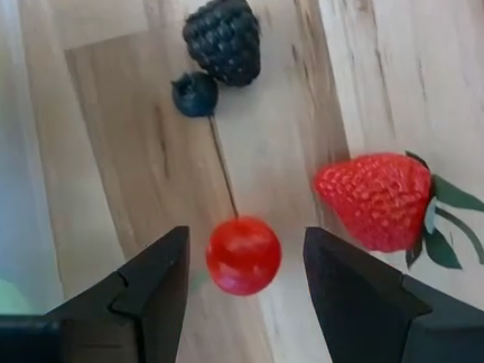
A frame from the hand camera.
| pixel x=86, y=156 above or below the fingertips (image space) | above |
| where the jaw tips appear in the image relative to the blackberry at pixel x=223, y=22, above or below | below |
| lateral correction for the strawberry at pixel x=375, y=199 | right |
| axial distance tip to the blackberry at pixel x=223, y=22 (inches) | 0.5 |
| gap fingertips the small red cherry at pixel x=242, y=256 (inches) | 0.2 |
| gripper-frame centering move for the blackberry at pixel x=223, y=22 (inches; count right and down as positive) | -0.4, -2.5 |
